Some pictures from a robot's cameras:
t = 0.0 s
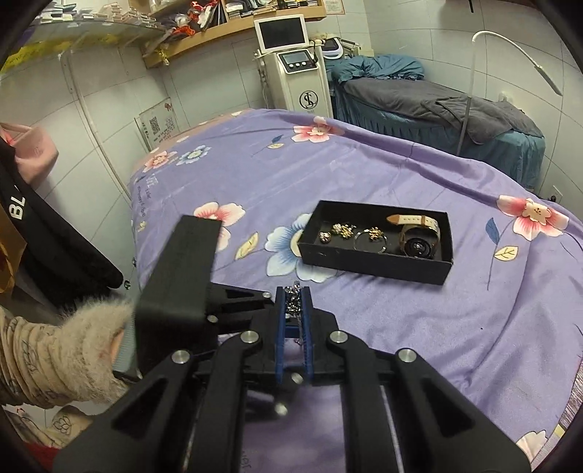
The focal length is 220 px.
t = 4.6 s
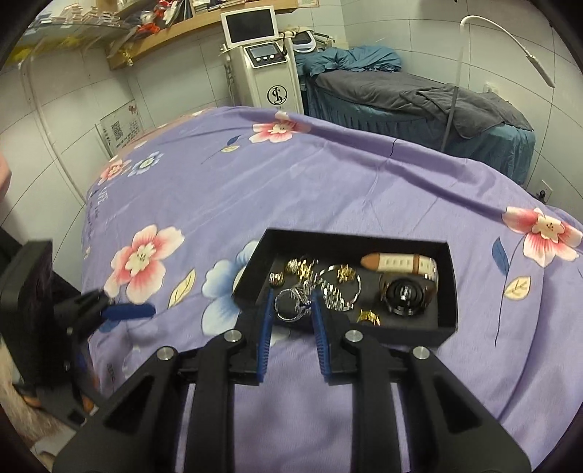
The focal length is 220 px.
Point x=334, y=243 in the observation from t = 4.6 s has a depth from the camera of twenty-three centimetres.
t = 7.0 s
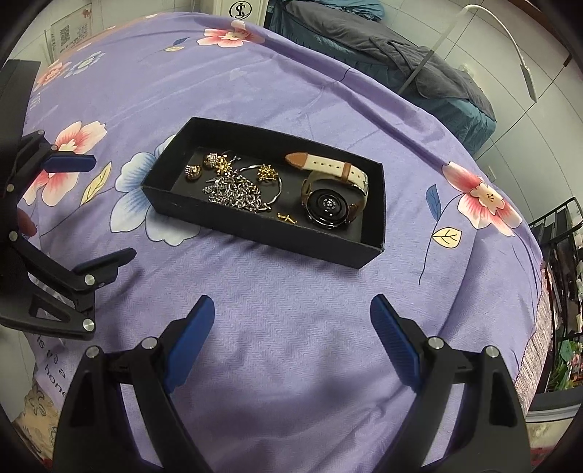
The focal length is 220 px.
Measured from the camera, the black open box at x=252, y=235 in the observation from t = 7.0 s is eighteen centimetres away.
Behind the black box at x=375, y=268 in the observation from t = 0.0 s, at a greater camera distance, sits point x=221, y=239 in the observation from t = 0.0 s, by twelve centimetres.
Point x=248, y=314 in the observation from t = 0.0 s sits eighteen centimetres from the camera.
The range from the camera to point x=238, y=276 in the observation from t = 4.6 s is twenty-six centimetres.
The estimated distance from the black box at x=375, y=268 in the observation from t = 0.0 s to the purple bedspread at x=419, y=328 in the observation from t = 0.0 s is nine centimetres.
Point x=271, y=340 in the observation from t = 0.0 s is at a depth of eight centimetres.
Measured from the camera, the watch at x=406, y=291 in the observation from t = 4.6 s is nineteen centimetres away.
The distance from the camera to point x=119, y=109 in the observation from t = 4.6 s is one hundred two centimetres.
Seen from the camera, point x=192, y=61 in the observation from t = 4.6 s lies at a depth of one hundred twenty-four centimetres.
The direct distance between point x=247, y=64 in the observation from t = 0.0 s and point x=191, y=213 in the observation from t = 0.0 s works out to one hundred seventy-two centimetres.
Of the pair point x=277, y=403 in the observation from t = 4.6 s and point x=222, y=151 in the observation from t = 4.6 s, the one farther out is point x=222, y=151 in the observation from t = 4.6 s.
